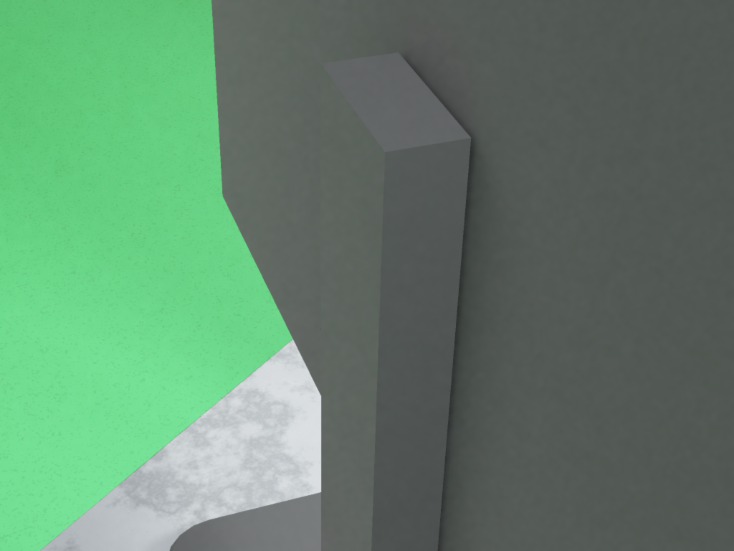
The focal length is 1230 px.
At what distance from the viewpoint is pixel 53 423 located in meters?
1.571

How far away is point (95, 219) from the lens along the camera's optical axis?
6.406ft

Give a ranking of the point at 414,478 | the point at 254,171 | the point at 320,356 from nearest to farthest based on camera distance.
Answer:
the point at 414,478 → the point at 320,356 → the point at 254,171

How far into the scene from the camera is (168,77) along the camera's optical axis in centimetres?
235.1

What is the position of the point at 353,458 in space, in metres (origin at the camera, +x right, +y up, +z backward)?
(-0.005, -0.063, -0.420)

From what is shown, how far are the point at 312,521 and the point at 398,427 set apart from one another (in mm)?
206

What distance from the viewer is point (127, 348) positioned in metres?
1.695

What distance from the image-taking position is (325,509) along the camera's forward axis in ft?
1.558

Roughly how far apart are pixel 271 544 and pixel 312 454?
72 mm

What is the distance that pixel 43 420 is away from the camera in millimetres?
1576

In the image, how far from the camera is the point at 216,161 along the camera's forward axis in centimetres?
210.3

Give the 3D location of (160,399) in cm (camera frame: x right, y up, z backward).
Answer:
(-27.1, -16.2, -161.2)

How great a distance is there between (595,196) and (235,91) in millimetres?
363

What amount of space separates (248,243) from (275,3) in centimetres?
17.4

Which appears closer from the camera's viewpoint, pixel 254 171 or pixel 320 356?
pixel 320 356

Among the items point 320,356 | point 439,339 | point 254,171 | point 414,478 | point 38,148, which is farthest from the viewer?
point 38,148

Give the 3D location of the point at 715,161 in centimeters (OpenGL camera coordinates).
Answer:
(6.5, 2.1, -23.0)

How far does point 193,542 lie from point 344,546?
0.445ft

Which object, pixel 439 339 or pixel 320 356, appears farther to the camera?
pixel 320 356

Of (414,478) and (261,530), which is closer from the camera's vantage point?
(414,478)

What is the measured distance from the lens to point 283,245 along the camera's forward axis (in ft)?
1.889

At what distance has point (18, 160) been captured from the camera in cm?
209.3

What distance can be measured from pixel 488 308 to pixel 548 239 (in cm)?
5.0
